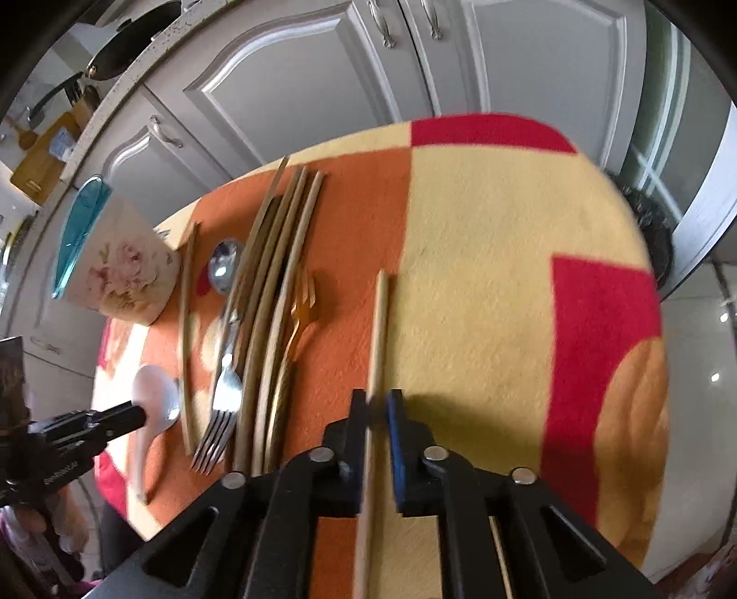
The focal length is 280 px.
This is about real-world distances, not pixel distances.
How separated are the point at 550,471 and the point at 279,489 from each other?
11.0 centimetres

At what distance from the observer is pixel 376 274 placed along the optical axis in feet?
0.512

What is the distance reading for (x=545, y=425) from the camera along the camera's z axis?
103 millimetres

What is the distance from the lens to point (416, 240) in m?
0.155

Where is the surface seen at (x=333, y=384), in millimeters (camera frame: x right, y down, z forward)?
(-19, 30, 143)

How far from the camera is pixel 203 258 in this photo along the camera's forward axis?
0.226 meters

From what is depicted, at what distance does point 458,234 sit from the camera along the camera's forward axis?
148 mm

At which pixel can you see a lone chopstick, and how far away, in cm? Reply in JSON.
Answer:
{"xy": [380, 323], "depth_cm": 14.3}

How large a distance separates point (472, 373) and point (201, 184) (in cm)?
68.7

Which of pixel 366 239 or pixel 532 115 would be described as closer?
pixel 366 239

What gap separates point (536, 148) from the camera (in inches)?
5.90

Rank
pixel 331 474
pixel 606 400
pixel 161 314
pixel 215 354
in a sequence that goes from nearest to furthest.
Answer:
1. pixel 331 474
2. pixel 606 400
3. pixel 215 354
4. pixel 161 314

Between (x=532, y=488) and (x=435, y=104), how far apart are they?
525 mm

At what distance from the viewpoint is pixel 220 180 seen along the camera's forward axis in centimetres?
51.4

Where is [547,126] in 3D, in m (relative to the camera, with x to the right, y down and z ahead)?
(0.144, -0.164, 0.155)

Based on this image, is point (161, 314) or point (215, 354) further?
point (161, 314)

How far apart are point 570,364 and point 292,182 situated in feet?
0.750

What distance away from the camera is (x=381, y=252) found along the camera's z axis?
0.160 meters
